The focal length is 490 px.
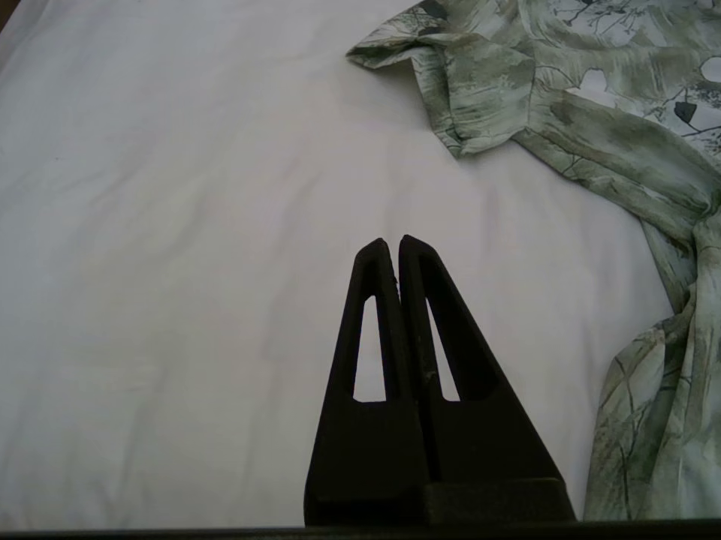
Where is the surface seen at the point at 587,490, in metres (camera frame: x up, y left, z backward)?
(-0.111, -0.114, -0.243)

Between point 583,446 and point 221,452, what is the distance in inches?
7.63

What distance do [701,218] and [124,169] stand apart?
387mm

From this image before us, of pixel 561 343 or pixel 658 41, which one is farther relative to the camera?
pixel 658 41

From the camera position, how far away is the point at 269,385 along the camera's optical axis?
28.0 centimetres

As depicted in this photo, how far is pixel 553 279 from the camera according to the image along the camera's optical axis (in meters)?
0.303

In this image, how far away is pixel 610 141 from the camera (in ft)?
1.107

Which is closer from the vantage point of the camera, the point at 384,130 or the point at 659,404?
the point at 659,404

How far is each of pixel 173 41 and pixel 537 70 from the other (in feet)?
1.010

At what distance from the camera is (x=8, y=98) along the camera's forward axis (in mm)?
389

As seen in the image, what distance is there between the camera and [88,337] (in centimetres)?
29.1

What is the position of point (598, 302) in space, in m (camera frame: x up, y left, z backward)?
(-0.020, -0.142, -0.292)

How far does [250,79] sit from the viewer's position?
1.306ft

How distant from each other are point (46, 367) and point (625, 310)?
34.6cm

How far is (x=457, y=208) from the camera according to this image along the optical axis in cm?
33.5

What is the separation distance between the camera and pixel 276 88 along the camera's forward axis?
39.3 centimetres

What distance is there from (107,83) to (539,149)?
0.346 meters

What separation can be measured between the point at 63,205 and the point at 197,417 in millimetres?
183

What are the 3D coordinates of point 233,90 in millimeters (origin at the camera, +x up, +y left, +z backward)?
(145, 102, -391)

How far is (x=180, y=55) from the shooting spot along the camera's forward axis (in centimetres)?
41.3

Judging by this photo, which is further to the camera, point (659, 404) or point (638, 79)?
point (638, 79)
